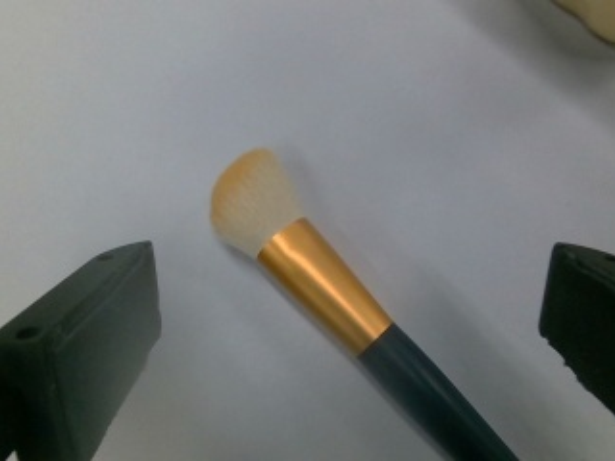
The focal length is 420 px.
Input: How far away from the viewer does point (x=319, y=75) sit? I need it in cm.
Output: Approximately 16.9cm.
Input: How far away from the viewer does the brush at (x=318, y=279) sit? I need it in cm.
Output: Approximately 13.5cm.
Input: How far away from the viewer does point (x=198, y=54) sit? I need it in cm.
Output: Approximately 17.9cm.
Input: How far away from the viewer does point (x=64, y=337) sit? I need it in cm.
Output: Approximately 6.1cm.
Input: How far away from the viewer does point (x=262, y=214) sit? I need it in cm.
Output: Approximately 13.9cm.
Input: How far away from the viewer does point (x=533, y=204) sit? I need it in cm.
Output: Approximately 14.6cm.
